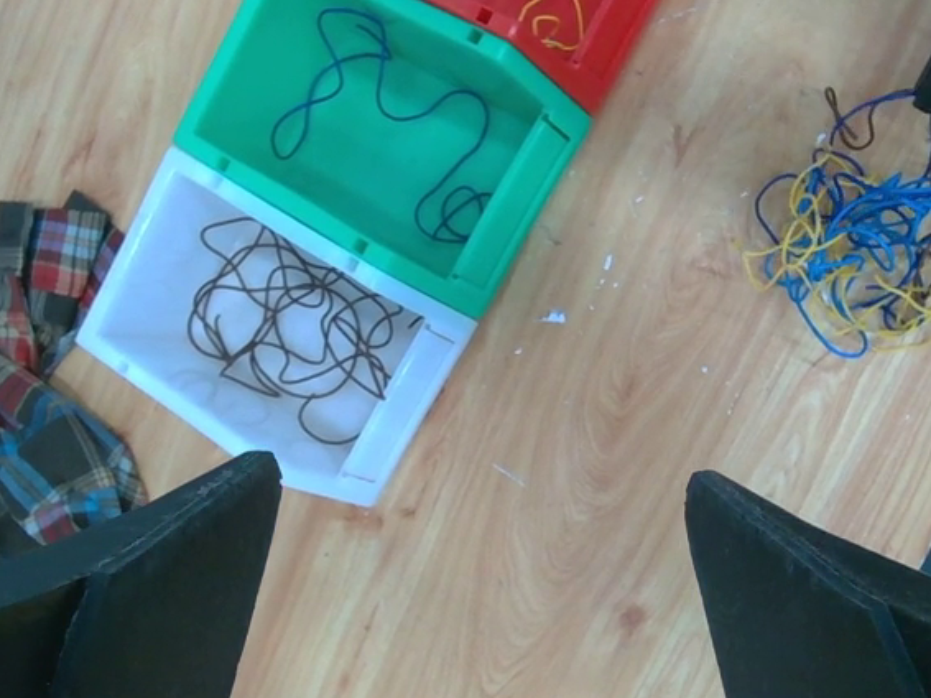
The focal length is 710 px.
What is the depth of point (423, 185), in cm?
41.7
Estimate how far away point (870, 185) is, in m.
0.360
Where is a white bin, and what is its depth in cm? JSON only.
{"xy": [134, 336], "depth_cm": 40.0}
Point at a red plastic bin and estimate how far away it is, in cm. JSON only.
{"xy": [584, 58], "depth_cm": 35.2}
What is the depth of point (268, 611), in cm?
44.8
